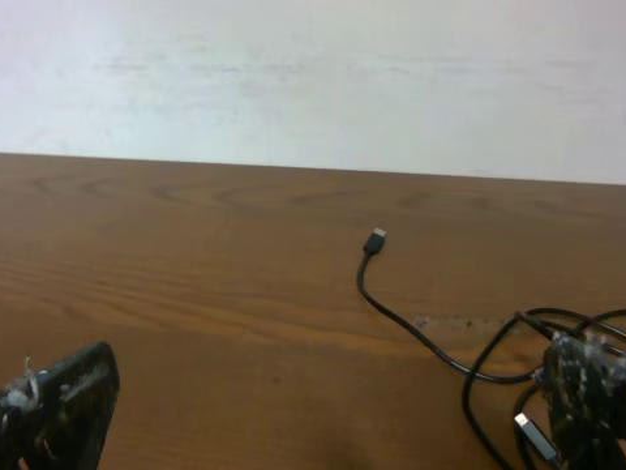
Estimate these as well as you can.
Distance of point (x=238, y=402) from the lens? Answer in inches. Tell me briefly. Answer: The distance between the lens and point (x=238, y=402) is 11.2in.
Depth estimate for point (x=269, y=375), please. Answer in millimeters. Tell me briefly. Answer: Along the camera's viewing axis, point (x=269, y=375) is 306mm out.
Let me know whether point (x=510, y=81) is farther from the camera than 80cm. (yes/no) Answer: no
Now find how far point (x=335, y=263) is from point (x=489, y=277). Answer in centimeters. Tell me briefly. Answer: The segment joining point (x=489, y=277) and point (x=335, y=263) has a length of 14.6cm.
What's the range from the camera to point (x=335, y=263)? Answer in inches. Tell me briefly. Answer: From the lens, point (x=335, y=263) is about 16.6in away.
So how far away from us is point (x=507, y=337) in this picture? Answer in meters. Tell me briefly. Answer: The camera is separated from point (x=507, y=337) by 0.331m.
